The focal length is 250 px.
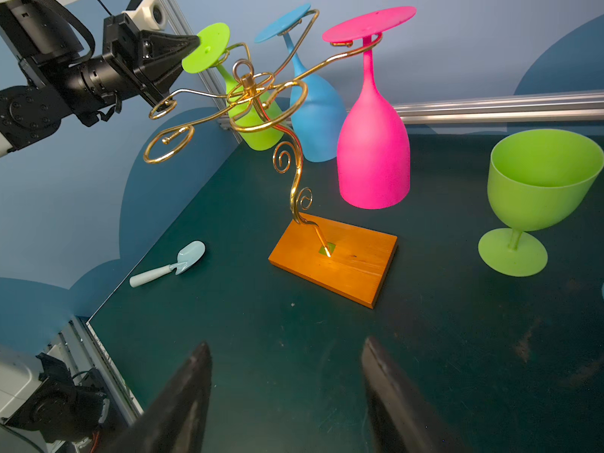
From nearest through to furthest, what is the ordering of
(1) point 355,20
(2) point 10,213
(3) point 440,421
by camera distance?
(3) point 440,421
(1) point 355,20
(2) point 10,213

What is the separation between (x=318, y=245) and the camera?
1.612 feet

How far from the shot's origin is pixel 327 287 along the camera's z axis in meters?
0.444

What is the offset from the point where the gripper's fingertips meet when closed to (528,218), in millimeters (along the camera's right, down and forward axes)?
(252, -53, 199)

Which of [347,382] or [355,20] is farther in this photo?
[347,382]

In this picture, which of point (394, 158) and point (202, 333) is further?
point (202, 333)

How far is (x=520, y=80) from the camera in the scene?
457mm

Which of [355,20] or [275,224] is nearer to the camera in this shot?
[355,20]

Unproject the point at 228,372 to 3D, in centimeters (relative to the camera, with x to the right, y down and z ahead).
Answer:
(-12.2, 22.3, 42.6)

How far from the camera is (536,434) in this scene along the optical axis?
0.289 metres

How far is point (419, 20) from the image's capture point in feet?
1.476

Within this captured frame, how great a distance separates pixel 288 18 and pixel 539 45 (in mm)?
411

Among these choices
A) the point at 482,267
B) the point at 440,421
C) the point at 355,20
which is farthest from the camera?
the point at 482,267

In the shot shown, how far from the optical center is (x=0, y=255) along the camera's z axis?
20.41 inches

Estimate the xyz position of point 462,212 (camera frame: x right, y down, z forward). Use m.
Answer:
(0.270, -0.024, 0.458)

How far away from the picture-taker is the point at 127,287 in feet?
2.130

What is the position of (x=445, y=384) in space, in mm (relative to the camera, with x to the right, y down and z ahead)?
(169, 176, 333)

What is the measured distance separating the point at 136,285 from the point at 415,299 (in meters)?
0.624

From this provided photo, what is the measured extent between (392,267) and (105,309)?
696 mm

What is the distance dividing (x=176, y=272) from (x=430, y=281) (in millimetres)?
538

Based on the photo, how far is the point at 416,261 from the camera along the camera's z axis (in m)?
0.433

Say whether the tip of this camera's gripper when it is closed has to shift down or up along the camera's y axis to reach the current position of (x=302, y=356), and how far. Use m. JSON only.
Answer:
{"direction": "down", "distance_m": 0.141}

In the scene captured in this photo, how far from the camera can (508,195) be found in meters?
0.288

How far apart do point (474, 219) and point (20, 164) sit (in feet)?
3.006

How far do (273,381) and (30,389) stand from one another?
0.342m

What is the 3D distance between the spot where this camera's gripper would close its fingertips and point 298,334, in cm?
34.9

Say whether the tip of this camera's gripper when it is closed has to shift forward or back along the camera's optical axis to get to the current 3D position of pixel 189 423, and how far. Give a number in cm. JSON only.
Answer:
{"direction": "back", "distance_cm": 2.1}
